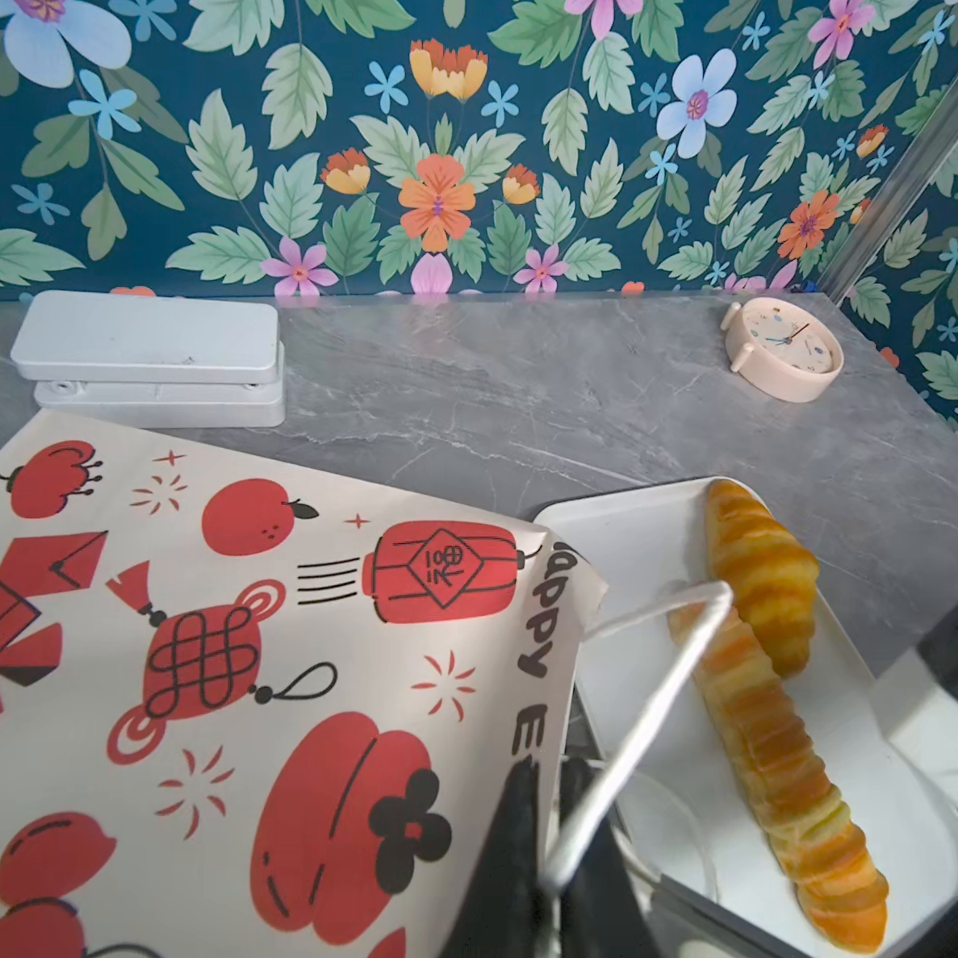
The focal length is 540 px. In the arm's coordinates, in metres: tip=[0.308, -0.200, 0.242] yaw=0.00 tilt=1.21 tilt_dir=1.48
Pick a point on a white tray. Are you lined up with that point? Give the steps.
White tray: pixel (635, 531)
Where the gripper would land, going straight down: (428, 926)
Offset right in the picture ≈ 0.125 m
Offset up in the picture ≈ 0.232 m
Picture right, in the arm's axes = (cos(yaw), sin(yaw)) = (cos(0.00), sin(0.00)) = (1.000, 0.000)
Picture up, in the arm's axes = (-sin(yaw), cos(yaw)) = (0.000, 1.000)
Move = offset right · picture right + offset up · picture up = 0.125 · (1.000, 0.000) + 0.232 · (0.000, 1.000) = (0.125, 0.232) m
New position = tip + move = (0.308, -0.200) + (0.125, 0.232) = (0.433, 0.032) m
Distance to move = √(0.125² + 0.232²) = 0.264 m
Lined up (within 0.02 m)? 0.264 ≥ 0.02, so no
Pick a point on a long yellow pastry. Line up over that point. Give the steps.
Long yellow pastry: pixel (759, 558)
Where the gripper would land, going straight down: (428, 926)
Offset right in the picture ≈ 0.200 m
Offset up in the picture ≈ 0.194 m
Picture right, in the arm's axes = (cos(yaw), sin(yaw)) = (cos(0.00), sin(0.00)) = (1.000, 0.000)
Picture up, in the arm's axes = (-sin(yaw), cos(yaw)) = (0.000, 1.000)
Move = offset right · picture right + offset up · picture up = 0.200 · (1.000, 0.000) + 0.194 · (0.000, 1.000) = (0.200, 0.194) m
New position = tip + move = (0.308, -0.200) + (0.200, 0.194) = (0.508, -0.006) m
Distance to move = √(0.200² + 0.194²) = 0.279 m
Lined up already (within 0.02 m)? 0.279 ≥ 0.02, so no
